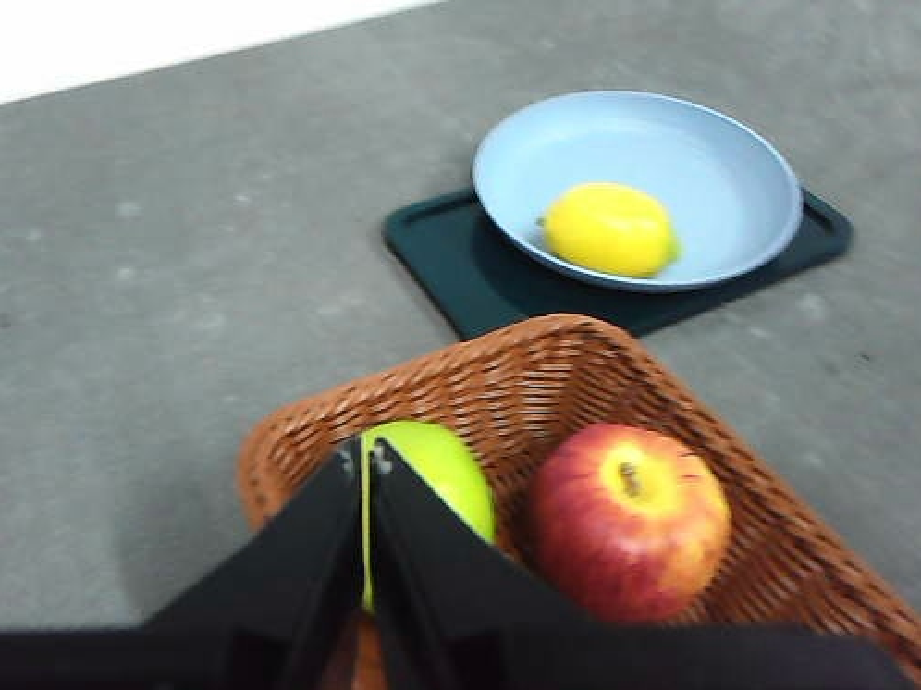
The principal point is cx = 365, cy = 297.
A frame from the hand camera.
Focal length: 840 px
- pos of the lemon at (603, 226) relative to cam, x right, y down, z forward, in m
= (0.137, -0.041, 0.484)
